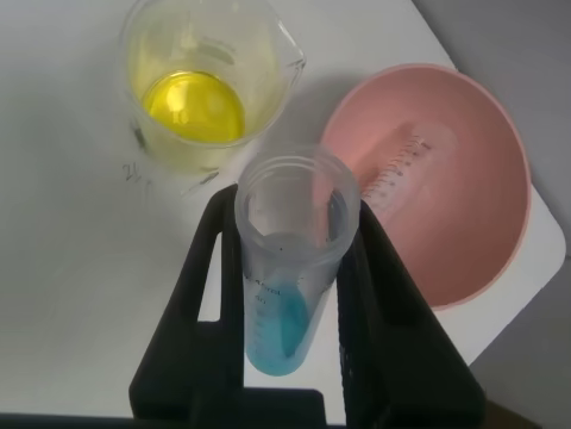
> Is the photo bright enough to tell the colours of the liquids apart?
Yes, the lighting is bright enough to see the liquid colours clearly.
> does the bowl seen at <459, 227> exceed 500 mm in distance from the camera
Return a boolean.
False
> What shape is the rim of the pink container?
Round
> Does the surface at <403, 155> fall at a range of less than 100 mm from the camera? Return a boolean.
False
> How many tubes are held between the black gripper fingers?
One tube
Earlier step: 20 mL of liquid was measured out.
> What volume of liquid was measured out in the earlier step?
The volume measured out earlier was 20 mL.
